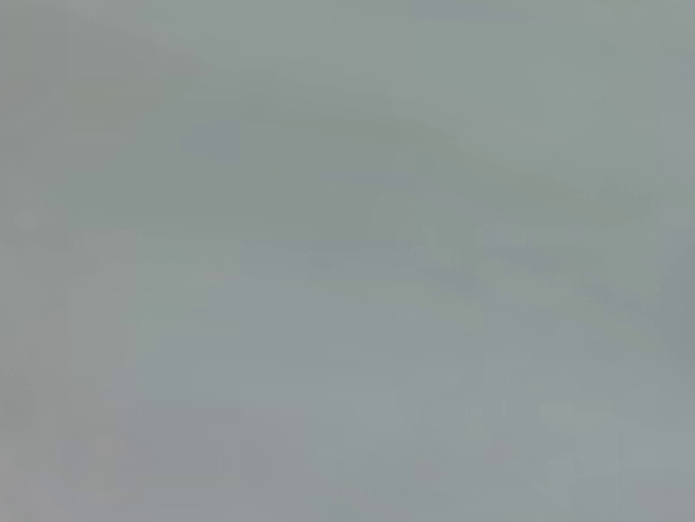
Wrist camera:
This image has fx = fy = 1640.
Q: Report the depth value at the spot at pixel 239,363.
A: 52.2 centimetres.
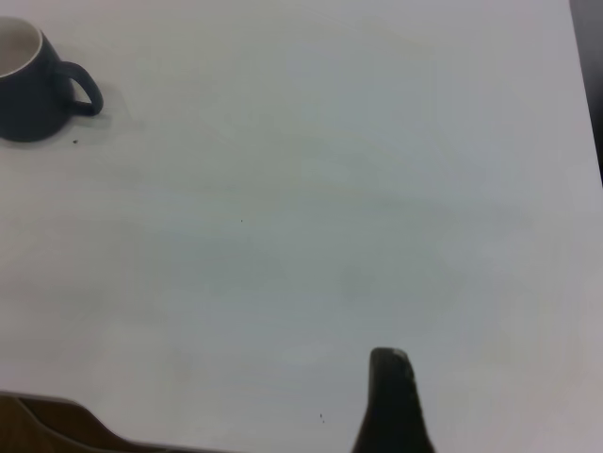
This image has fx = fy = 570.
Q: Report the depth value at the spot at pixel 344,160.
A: 56.1 centimetres.
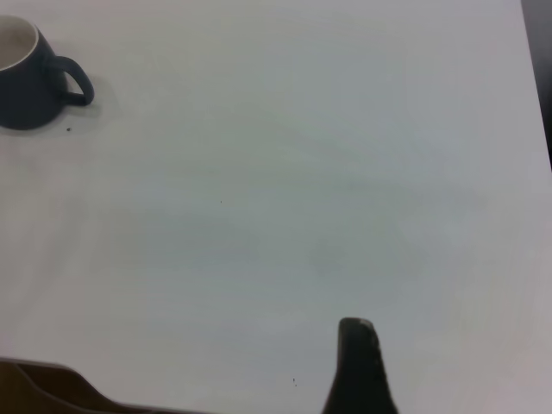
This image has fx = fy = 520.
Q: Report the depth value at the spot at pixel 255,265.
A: 49.3 centimetres.
